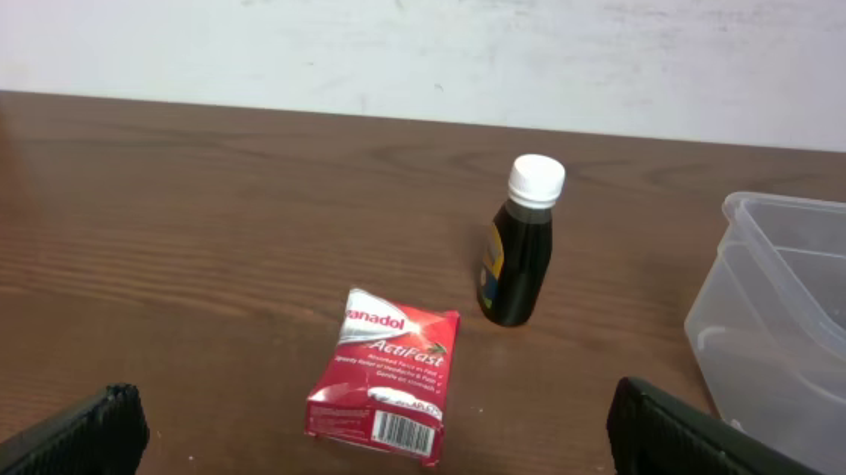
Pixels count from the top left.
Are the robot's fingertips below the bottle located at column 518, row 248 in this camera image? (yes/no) Yes.
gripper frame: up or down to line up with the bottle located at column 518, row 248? Down.
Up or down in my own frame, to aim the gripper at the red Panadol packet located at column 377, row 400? Down.
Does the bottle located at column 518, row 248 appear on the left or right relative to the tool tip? Right.
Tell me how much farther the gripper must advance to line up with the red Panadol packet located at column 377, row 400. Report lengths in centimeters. 10.9 centimeters.
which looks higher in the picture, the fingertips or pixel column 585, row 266 Pixel column 585, row 266.
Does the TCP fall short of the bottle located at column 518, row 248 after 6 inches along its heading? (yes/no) Yes.
